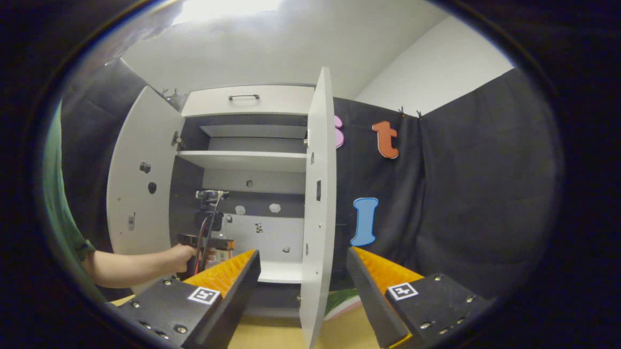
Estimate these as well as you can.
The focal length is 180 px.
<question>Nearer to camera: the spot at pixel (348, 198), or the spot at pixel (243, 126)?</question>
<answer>The spot at pixel (243, 126).</answer>
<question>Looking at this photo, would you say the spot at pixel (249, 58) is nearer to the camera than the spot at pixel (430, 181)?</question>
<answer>No.</answer>
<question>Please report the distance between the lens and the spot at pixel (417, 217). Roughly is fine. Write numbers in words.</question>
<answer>Ninety-six centimetres.</answer>
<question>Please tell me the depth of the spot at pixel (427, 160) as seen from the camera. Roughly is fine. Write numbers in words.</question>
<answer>One hundred four centimetres.</answer>
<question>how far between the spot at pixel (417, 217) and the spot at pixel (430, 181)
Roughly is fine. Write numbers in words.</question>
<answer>Twenty-nine centimetres.</answer>
